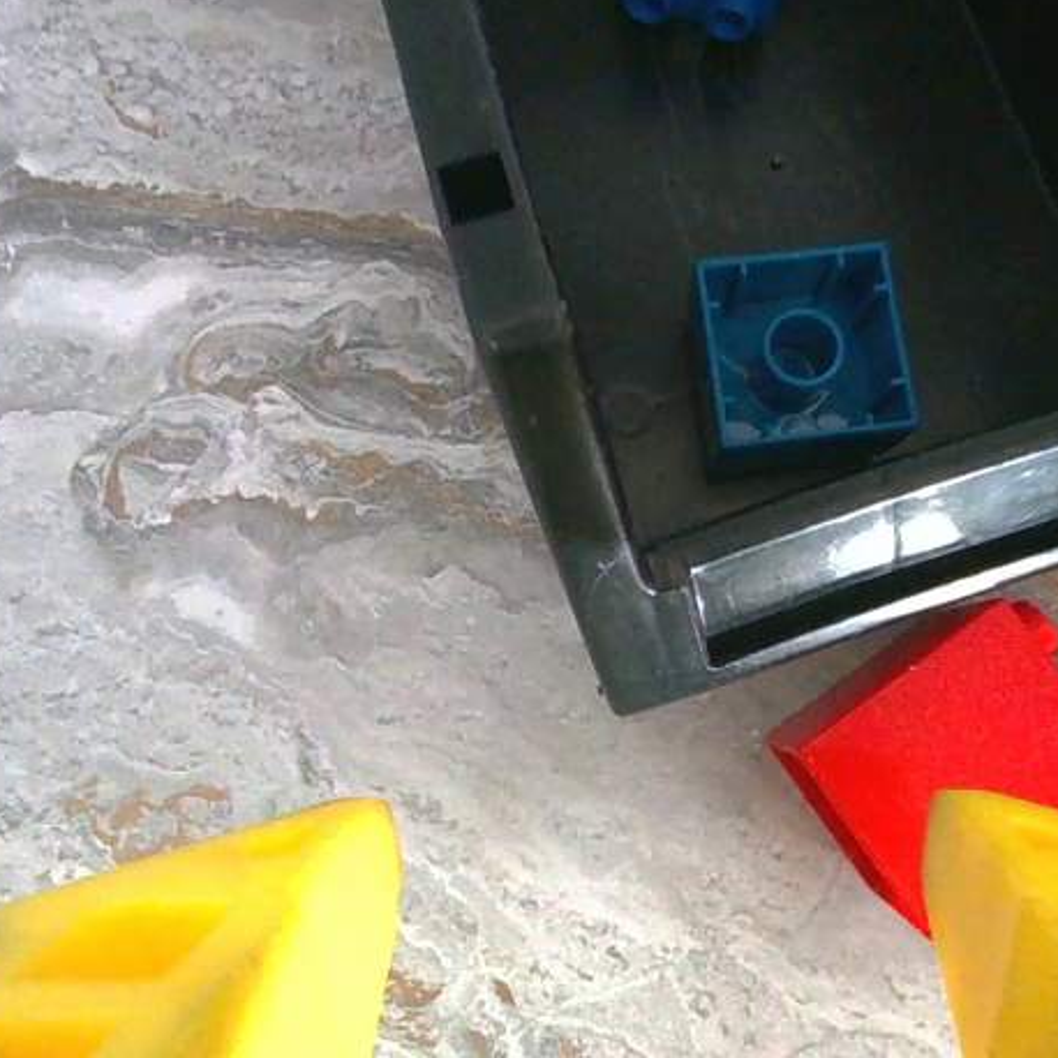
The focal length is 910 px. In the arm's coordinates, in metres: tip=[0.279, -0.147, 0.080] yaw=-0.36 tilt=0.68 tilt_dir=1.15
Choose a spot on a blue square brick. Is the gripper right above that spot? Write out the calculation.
Blue square brick: pixel (805, 356)
Going straight down, the gripper lands at: (639, 795)
Gap right in the picture ~ 0.029 m
Gap up in the picture ~ 0.074 m
Picture right, in the arm's axes = (cos(yaw), sin(yaw)) = (cos(-0.36), sin(-0.36)) = (0.936, -0.352)
Picture up, in the arm's axes = (-sin(yaw), cos(yaw)) = (0.352, 0.936)
Move = gap right * picture right + gap up * picture up = 0.029 * (0.936, -0.352) + 0.074 * (0.352, 0.936) = (0.053, 0.059) m
Goal = tip + move = (0.279, -0.147) + (0.053, 0.059) = (0.332, -0.088) m
Distance to move = sqrt(0.053**2 + 0.059**2) = 0.079 m
Lined up (within 0.02 m)? 0.079 >= 0.02, so no
